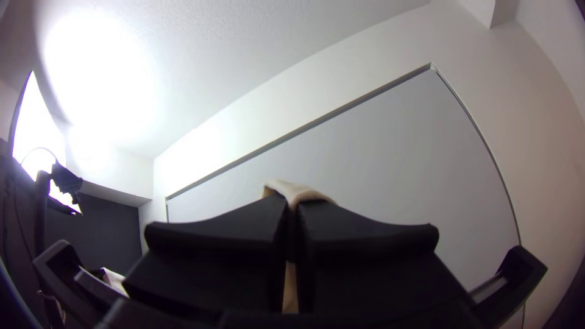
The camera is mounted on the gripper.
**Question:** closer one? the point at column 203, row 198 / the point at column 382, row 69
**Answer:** the point at column 382, row 69

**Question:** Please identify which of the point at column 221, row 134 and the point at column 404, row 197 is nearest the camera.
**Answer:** the point at column 404, row 197

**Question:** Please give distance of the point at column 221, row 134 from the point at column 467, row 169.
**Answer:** approximately 48 inches

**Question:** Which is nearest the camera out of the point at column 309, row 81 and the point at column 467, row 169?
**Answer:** the point at column 467, row 169

